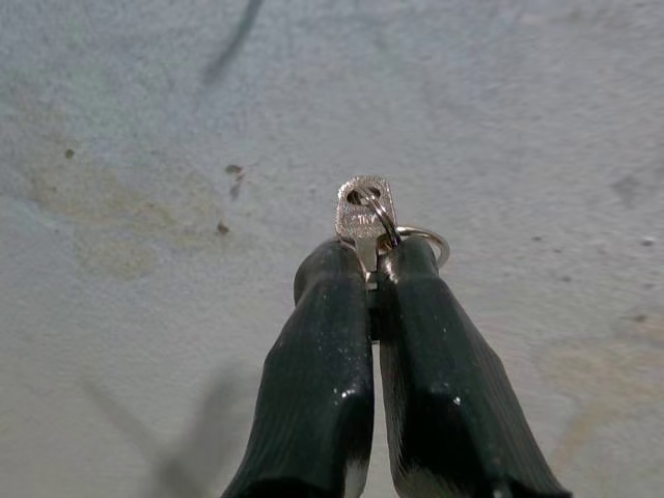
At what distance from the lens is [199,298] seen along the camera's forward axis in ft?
0.614

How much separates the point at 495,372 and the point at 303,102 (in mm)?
108

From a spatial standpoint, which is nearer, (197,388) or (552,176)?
(552,176)

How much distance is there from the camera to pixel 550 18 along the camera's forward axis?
12.0 centimetres

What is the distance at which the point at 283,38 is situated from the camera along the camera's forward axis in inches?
5.26

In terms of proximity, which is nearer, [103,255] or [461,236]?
[461,236]

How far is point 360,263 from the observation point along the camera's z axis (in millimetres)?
95

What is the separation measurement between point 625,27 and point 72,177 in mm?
195

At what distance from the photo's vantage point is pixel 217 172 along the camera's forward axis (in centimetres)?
15.8

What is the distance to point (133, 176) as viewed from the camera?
164 millimetres

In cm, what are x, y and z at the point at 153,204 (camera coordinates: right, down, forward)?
(-7.2, -1.5, 16.9)

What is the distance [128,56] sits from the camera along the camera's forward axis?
14.2 cm

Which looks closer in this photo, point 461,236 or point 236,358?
point 461,236

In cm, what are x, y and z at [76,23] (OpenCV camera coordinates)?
(-8.5, -7.2, 14.0)

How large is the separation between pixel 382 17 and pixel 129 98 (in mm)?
91

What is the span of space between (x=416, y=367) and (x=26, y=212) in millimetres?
186

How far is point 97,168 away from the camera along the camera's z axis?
6.46 inches

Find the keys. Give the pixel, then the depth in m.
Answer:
(365, 214), 0.109 m
